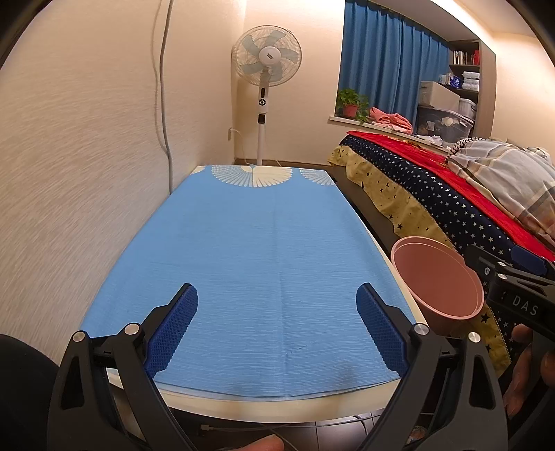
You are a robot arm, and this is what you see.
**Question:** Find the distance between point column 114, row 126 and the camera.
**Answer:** 22.8 centimetres

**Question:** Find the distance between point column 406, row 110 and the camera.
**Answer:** 197.8 centimetres

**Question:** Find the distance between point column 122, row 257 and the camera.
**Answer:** 28.5 centimetres

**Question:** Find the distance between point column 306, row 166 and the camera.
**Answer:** 173.2 centimetres

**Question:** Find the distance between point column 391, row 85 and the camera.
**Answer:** 181.6 centimetres

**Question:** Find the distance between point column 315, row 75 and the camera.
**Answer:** 132.1 centimetres

